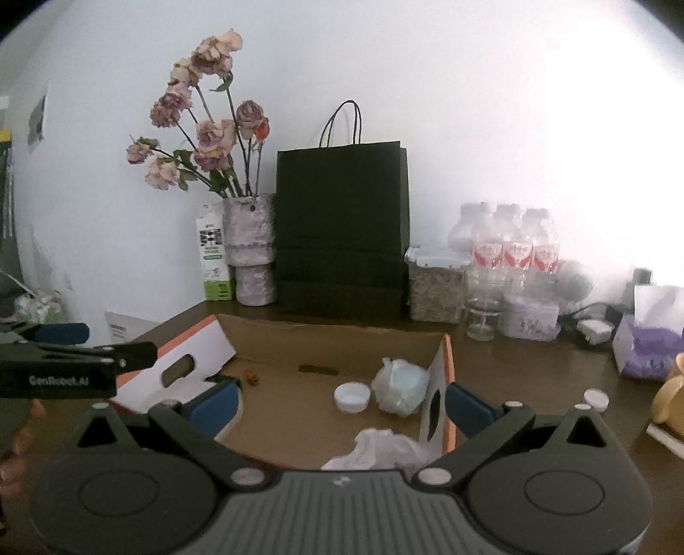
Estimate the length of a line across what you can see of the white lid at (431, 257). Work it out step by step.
Real size ≈ 11.7 cm
Edge pixels: (405, 255), (470, 261)
Size in pixels = √((470 - 405)² + (261 - 255)²) = 65 px
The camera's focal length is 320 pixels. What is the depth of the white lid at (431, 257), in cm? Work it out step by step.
Depth = focal length · real size / size in pixels = 320 · 11.7 / 65 = 57.6 cm
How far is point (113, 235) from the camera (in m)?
0.947
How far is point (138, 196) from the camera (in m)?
0.847
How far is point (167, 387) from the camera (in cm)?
33.3
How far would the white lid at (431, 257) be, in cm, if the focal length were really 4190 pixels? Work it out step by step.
Depth = focal length · real size / size in pixels = 4190 · 11.7 / 65 = 754.2 cm
